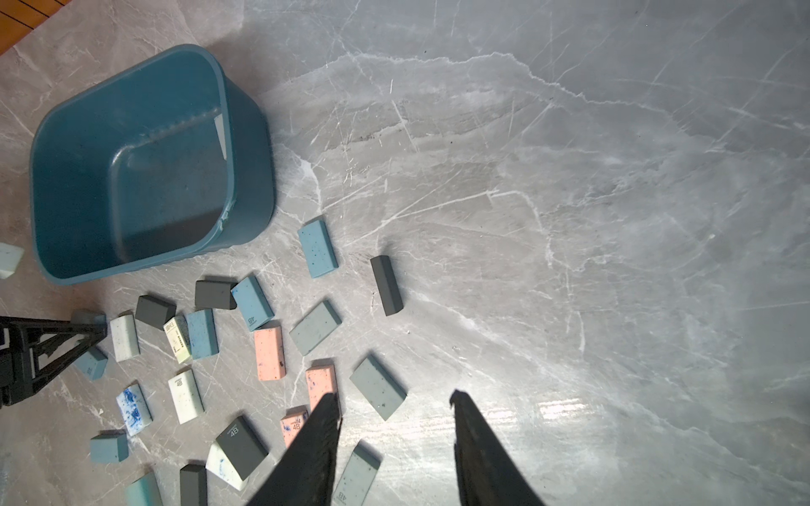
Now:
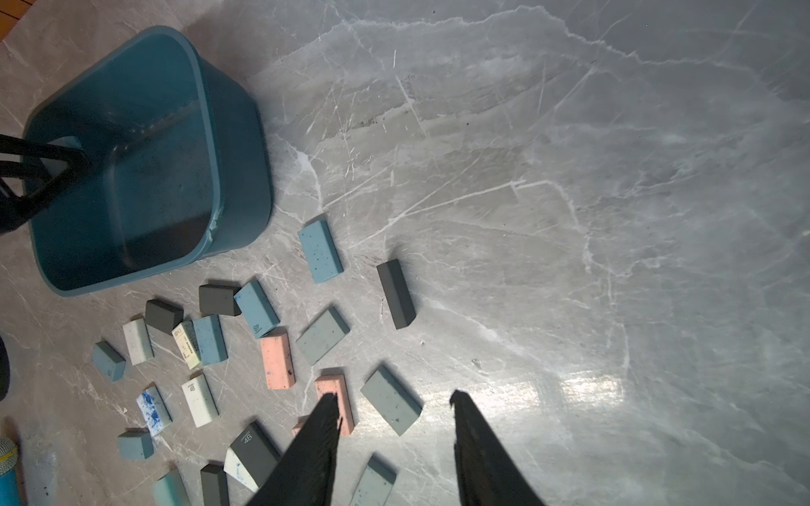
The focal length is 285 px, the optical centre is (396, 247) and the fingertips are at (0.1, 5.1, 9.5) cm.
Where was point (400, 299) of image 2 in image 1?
[390, 291]
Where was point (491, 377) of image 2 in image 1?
[469, 362]
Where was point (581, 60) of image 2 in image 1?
[542, 97]
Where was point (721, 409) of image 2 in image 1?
[658, 383]
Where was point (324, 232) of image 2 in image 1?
[322, 231]
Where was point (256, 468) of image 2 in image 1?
[241, 462]
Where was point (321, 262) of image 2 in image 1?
[318, 257]
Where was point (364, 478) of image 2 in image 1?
[350, 466]
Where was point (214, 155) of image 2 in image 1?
[231, 155]
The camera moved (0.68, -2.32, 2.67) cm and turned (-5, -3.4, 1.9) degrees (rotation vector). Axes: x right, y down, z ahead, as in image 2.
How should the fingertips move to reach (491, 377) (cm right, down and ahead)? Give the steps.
Same point in image 1: (469, 362)
Lens distortion: small
With the camera's turn undone = (469, 362) rotated by (5, 3.4, -1.9) degrees = (488, 333)
Disparity in y = 333 - 377 = -44 px
Pixels from centre = 333 - 247 = 86 px
Depth = (focal length * move down - pixels from centre * move ahead) / disparity = (285 * (-2.32) - 86 * 2.67) / (-44) = (-661.2 - 229.62) / (-44) = -890.82 / (-44) = 20.2 cm
Right of the camera ~ 6.8 cm
Down from the camera ~ 8.6 cm
From the fingertips = (right, down, depth) - fingertips = (6.8, 8.6, 20.2) - (0.1, 5.1, 9.5) = (6.7, 3.5, 10.7) cm
Is that point where the fingertips would close? no
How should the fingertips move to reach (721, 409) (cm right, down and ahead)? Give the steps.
Same point in image 1: (658, 383)
Lens distortion: small
With the camera's turn undone = (658, 383) rotated by (5, 3.4, -1.9) degrees = (685, 351)
Disparity in y = 351 - 409 = -58 px
Pixels from centre = 351 - 247 = 104 px
Depth = (focal length * move down - pixels from centre * move ahead) / disparity = (285 * (-2.32) - 104 * 2.67) / (-58) = (-661.2 - 277.68) / (-58) = -938.88 / (-58) = 16.2 cm
Right of the camera ~ 18.6 cm
Down from the camera ~ 8.7 cm
From the fingertips = (right, down, depth) - fingertips = (18.6, 8.7, 16.2) - (0.1, 5.1, 9.5) = (18.5, 3.6, 6.7) cm
Is that point where the fingertips would close? no
